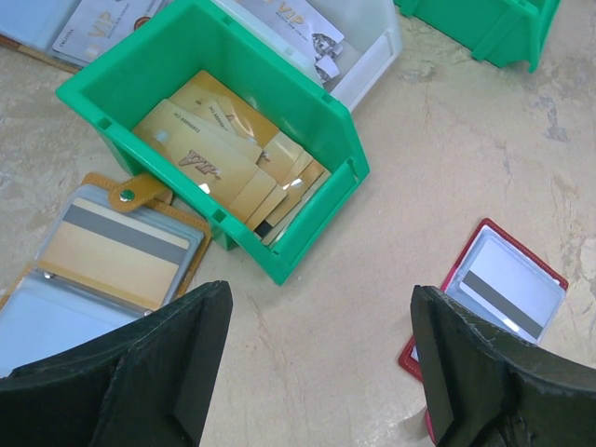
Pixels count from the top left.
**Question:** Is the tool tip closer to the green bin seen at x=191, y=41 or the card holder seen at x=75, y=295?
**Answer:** card holder

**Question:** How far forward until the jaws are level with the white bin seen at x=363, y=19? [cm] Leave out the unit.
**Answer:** 30.3

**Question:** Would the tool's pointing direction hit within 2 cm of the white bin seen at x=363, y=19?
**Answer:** no

